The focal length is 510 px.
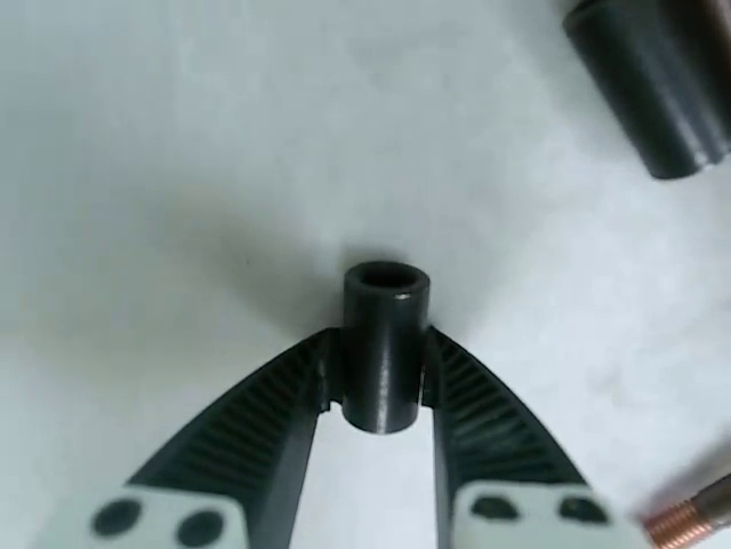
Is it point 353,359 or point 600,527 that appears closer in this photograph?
point 600,527

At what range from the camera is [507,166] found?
0.418 ft

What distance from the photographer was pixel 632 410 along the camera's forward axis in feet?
0.509

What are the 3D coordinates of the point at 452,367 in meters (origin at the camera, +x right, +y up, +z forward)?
(0.017, -0.021, 0.116)

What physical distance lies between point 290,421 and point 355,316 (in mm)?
30

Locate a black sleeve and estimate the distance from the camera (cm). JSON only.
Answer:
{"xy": [385, 307], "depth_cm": 11.8}

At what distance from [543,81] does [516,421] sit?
76 mm

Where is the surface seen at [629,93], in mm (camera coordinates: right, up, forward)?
(54, 38, 110)

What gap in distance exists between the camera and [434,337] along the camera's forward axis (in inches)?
5.10

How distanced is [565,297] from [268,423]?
0.087m

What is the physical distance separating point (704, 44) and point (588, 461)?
0.399 ft

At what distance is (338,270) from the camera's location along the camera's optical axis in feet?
0.461

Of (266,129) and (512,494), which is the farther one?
(266,129)

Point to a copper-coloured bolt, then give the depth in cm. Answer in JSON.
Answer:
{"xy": [690, 520], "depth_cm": 15.7}

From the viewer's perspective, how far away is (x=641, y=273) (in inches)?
5.42

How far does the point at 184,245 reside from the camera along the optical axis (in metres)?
0.139

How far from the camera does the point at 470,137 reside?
0.125 meters

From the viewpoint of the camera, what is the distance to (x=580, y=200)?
130mm

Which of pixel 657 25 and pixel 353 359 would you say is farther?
pixel 353 359
